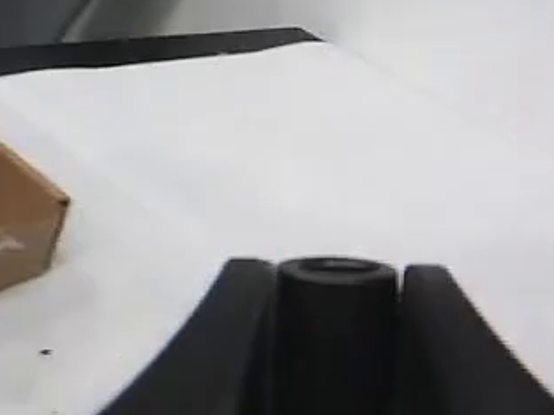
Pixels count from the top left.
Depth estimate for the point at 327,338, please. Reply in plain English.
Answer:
I'd estimate 11.1 centimetres.
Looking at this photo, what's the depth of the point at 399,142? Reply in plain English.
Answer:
Somewhere near 68.0 centimetres.
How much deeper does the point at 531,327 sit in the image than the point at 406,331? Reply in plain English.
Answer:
My estimate is 38.8 centimetres.
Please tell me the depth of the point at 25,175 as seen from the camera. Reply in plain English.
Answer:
Looks like 42.2 centimetres.
